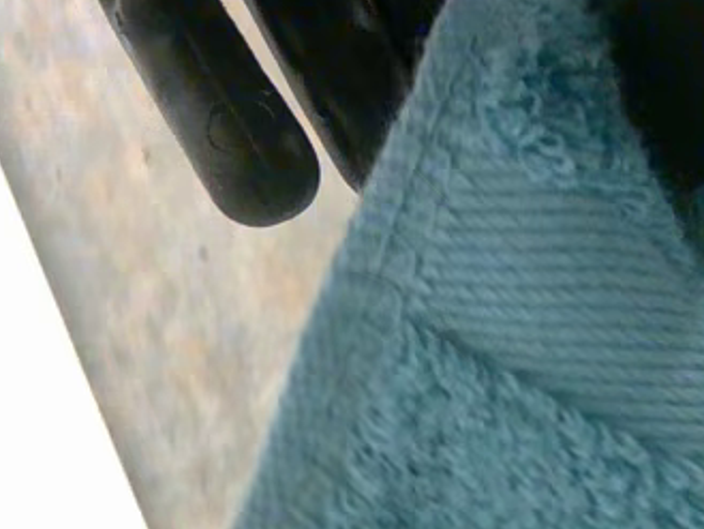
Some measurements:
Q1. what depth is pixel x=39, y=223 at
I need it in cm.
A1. The camera is 72.2 cm from pixel x=39, y=223.

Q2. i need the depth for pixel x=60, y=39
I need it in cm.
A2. Close to 72.0 cm.

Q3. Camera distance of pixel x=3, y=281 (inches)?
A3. I'd say 28.0 in.

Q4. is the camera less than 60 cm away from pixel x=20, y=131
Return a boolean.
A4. false

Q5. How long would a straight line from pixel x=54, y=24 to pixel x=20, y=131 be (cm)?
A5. Straight line: 9.2 cm.

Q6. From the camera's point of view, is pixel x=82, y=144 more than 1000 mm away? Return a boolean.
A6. false

